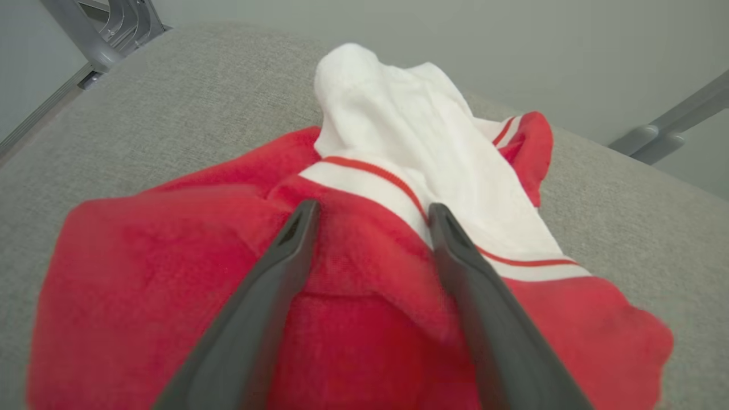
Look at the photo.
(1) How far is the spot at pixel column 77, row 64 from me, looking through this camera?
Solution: Approx. 45.0 cm.
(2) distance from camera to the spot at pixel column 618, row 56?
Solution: Approx. 36.8 cm.
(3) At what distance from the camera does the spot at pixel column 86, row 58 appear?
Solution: Approx. 44.7 cm.
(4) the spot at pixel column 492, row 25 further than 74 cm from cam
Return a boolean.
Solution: False
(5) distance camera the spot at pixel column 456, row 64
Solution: Approx. 44.4 cm.
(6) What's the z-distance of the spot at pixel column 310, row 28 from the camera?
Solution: Approx. 45.4 cm.
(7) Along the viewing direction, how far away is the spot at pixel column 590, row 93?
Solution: Approx. 42.5 cm.
